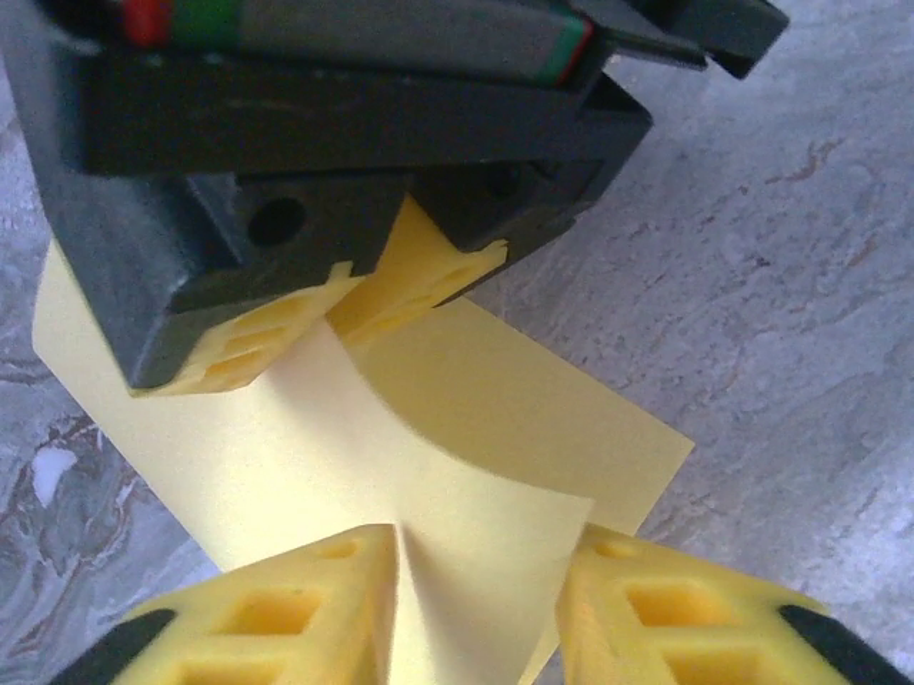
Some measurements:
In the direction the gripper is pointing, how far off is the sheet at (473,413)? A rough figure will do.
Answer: roughly 4 centimetres
